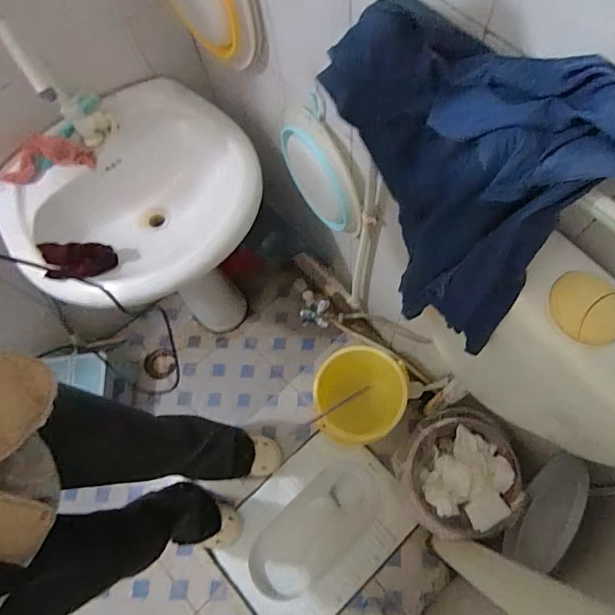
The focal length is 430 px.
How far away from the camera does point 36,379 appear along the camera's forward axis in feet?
1.65

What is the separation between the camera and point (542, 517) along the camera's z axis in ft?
2.70

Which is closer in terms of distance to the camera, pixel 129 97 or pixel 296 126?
pixel 296 126

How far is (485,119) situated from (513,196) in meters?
0.08

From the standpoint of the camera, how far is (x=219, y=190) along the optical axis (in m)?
0.99

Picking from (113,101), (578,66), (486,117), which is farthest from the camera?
(113,101)

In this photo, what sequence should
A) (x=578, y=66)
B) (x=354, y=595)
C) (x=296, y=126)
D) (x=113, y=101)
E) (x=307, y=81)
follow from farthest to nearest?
(x=354, y=595), (x=113, y=101), (x=296, y=126), (x=307, y=81), (x=578, y=66)

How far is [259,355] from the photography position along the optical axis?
59.00 inches

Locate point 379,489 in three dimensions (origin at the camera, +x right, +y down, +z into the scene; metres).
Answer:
(0.214, 0.534, 1.214)

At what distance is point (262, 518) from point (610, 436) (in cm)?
95.5

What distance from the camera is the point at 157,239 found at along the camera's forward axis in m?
1.05

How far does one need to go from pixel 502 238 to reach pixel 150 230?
84.3 cm

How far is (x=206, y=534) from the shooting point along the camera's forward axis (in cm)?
112.7

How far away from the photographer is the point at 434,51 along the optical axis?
1.408 ft

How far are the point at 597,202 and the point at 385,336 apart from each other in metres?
0.96

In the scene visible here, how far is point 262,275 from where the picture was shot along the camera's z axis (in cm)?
156.0

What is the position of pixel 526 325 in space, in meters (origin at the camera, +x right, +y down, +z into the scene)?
(0.253, 0.022, 0.470)

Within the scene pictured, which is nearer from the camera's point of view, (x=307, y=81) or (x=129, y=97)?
(x=307, y=81)

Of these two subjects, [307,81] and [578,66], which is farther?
[307,81]

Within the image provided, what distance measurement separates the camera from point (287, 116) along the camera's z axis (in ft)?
2.80

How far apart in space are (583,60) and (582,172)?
0.302 feet

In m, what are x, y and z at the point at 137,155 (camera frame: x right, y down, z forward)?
(-0.363, -0.326, 0.971)

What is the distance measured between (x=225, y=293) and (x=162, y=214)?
56.0cm
